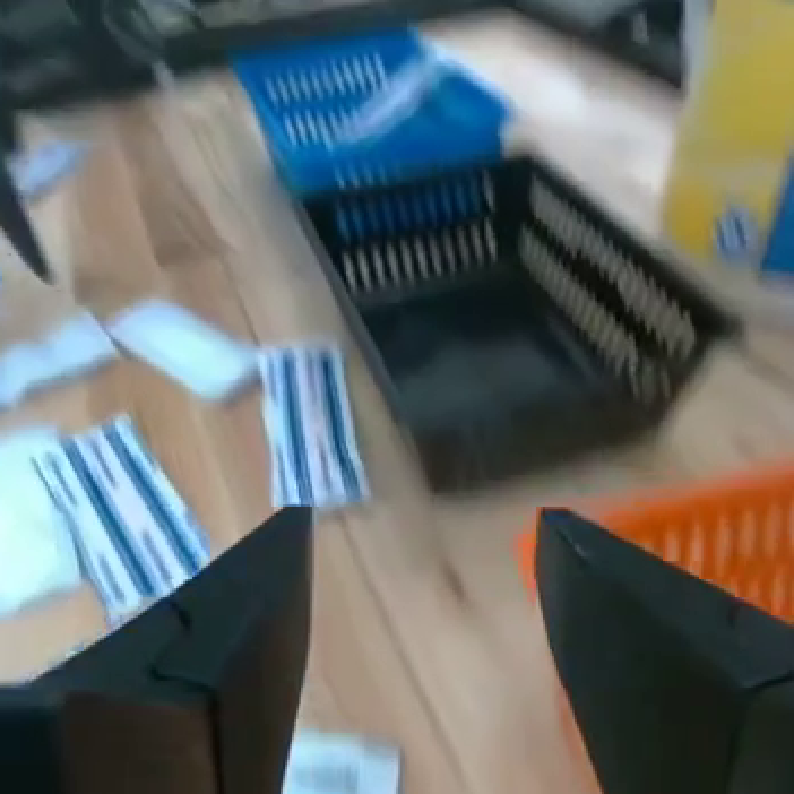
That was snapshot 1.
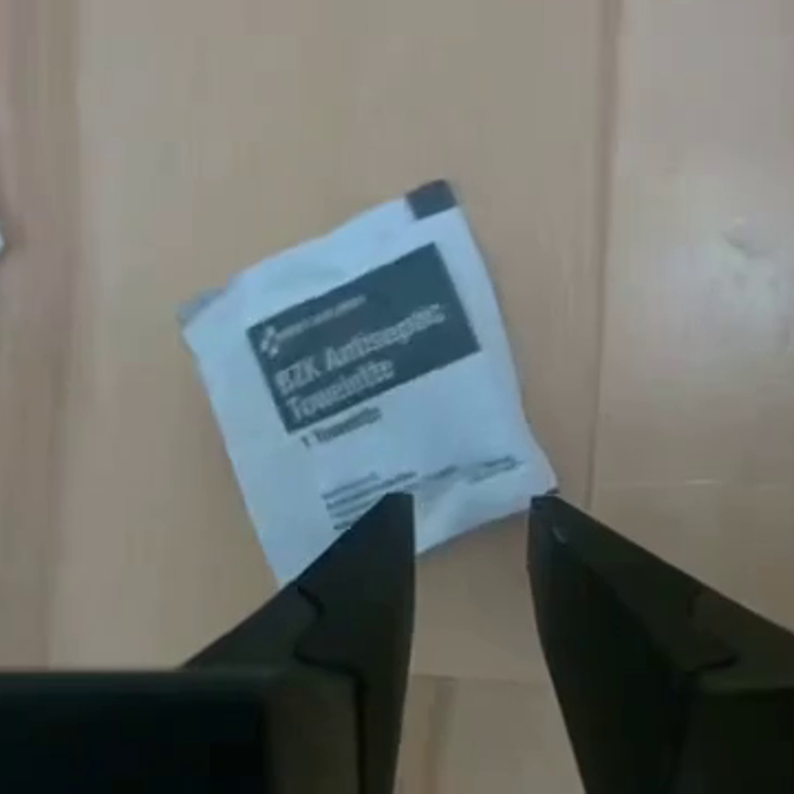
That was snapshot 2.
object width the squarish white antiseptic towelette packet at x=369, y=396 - 5.1 centimetres
